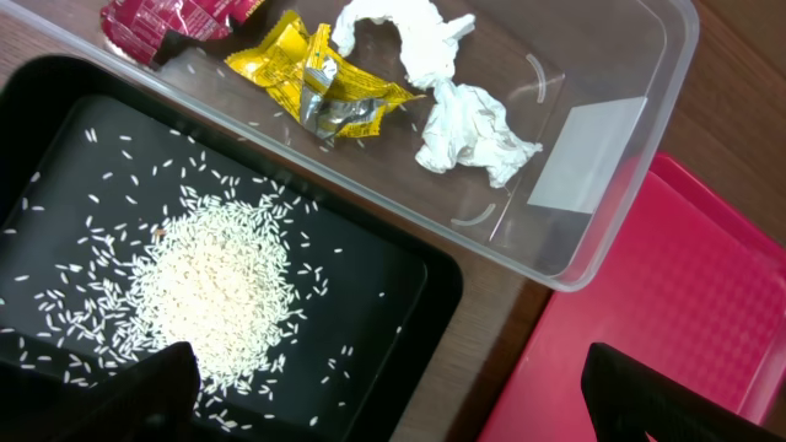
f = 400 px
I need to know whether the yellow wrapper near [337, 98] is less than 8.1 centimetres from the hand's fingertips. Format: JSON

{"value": false}

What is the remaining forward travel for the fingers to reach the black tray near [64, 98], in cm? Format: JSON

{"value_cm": 15.7}

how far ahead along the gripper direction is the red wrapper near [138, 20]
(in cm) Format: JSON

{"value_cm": 17.0}

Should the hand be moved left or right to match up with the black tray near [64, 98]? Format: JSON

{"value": "left"}

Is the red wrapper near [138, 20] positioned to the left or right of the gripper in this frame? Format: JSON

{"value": "left"}

